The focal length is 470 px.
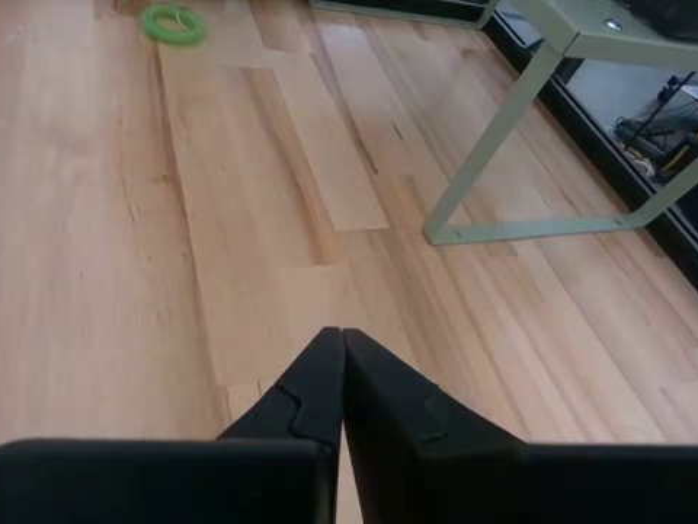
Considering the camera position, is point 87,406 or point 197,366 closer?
point 87,406

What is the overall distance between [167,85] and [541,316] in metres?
0.314

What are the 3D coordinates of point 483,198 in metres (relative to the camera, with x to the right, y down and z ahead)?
(0.106, -0.050, 0.385)

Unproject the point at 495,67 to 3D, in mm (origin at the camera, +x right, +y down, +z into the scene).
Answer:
(160, -215, 538)

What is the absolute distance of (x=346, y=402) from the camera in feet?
0.285

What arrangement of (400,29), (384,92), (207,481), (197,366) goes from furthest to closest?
(400,29)
(384,92)
(197,366)
(207,481)

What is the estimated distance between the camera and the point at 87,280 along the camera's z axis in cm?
23.2

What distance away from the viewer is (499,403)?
274 mm

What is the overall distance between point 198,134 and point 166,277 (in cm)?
12.2

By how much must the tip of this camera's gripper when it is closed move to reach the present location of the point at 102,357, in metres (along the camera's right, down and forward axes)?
(-0.117, 0.026, 0.103)

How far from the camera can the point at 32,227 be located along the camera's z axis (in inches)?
9.37

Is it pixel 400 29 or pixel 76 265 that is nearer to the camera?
pixel 76 265

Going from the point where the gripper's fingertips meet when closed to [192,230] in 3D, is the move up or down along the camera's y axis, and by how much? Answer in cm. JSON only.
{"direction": "up", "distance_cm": 3.8}

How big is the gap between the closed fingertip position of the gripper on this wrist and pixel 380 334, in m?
0.167

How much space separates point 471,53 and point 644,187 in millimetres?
233

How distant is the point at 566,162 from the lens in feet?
1.519

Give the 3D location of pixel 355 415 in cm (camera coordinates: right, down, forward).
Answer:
(0.1, 2.8, 8.6)

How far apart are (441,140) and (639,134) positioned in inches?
102.38

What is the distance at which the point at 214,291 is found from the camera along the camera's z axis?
253mm

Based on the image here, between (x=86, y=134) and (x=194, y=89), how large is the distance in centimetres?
9.4

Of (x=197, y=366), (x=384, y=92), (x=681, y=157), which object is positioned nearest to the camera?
(x=197, y=366)

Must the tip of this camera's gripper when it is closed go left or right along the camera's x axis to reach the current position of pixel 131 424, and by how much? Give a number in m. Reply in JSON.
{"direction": "left", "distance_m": 0.097}

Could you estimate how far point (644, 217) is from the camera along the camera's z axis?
428mm

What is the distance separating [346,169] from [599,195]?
0.808ft

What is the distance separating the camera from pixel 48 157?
268 millimetres

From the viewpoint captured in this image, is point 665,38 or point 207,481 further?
point 665,38

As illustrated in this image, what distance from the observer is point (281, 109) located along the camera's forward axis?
369mm
